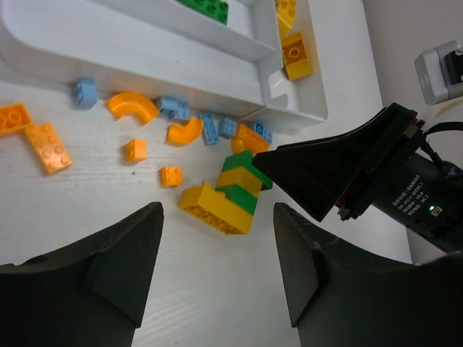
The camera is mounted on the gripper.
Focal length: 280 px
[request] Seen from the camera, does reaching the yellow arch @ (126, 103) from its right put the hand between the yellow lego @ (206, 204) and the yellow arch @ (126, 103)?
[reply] Yes.
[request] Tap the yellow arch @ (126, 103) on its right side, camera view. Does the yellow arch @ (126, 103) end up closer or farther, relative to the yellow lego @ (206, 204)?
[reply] Farther.
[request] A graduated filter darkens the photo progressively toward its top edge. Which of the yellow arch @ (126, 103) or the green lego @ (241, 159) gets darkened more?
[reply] The yellow arch.
